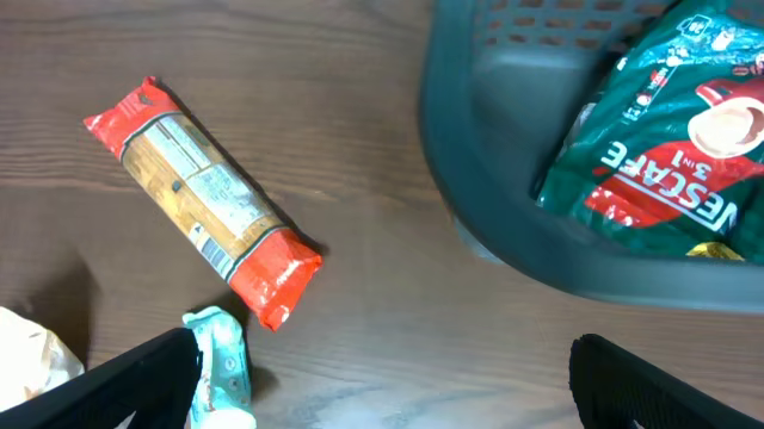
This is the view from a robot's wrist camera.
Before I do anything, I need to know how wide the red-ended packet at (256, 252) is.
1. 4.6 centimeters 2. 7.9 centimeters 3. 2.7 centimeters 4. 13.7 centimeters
2
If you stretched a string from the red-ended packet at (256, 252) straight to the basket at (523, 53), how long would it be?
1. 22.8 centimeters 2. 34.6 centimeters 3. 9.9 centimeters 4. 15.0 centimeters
2
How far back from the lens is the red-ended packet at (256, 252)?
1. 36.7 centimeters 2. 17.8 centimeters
1
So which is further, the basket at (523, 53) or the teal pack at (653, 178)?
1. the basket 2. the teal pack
1
